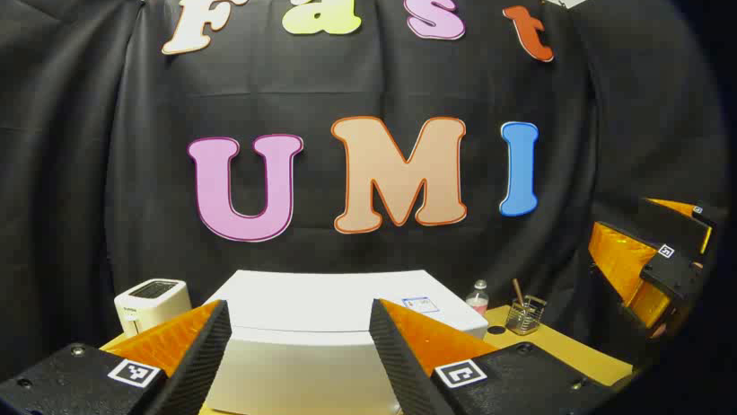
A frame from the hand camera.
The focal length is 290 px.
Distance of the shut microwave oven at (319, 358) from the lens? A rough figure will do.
About 0.28m

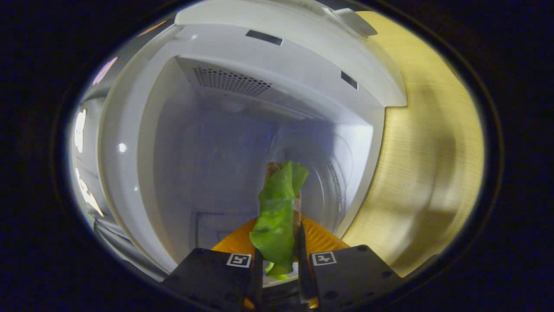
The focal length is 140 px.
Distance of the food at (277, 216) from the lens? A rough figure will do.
About 0.10m

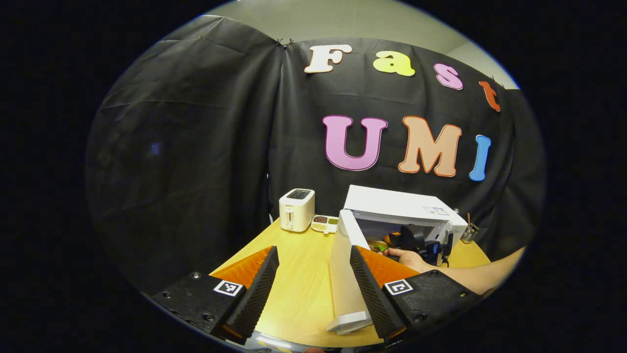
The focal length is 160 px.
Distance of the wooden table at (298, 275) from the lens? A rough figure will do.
About 0.37m

